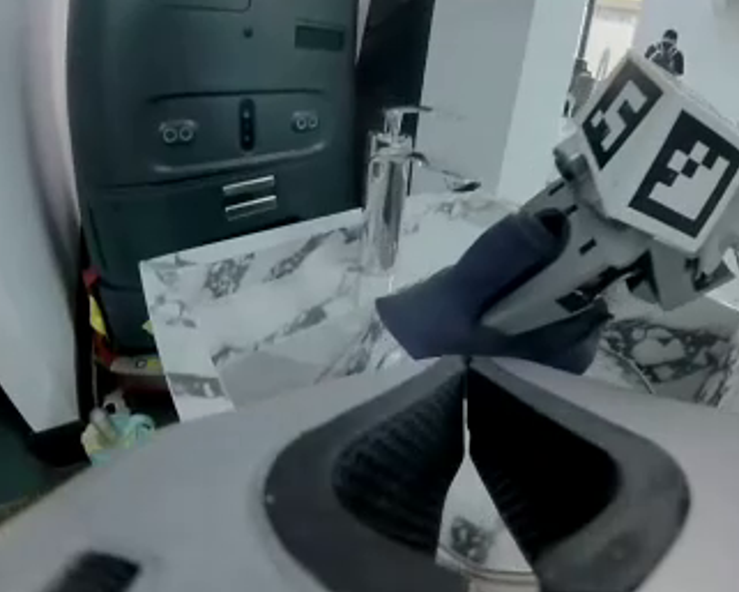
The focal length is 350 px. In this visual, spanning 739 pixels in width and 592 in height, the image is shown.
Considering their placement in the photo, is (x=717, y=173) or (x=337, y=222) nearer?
(x=717, y=173)

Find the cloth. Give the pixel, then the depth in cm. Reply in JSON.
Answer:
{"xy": [473, 296], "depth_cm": 22.6}

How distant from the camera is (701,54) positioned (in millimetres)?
2308

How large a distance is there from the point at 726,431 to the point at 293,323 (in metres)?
0.305

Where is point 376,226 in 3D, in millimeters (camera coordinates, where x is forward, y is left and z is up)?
(352, -6, 69)

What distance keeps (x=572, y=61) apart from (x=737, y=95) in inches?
189.13

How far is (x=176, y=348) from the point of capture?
0.237 m

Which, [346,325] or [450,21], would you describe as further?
[450,21]

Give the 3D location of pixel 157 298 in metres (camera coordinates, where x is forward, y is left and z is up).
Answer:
(0.272, 0.165, -0.009)

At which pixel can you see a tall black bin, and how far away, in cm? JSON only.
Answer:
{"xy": [222, 61], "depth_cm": 47.1}

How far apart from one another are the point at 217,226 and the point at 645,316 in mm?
684

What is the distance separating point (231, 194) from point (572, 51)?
28.05 inches

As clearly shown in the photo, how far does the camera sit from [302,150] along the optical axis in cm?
65.6

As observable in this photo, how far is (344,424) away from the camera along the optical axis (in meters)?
0.081

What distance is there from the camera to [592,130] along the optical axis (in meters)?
0.148

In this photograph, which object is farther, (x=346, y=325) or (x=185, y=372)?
(x=346, y=325)

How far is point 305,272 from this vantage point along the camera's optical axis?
1.243 ft

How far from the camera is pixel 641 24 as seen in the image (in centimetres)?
269.5

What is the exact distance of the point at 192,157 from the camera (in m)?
0.540
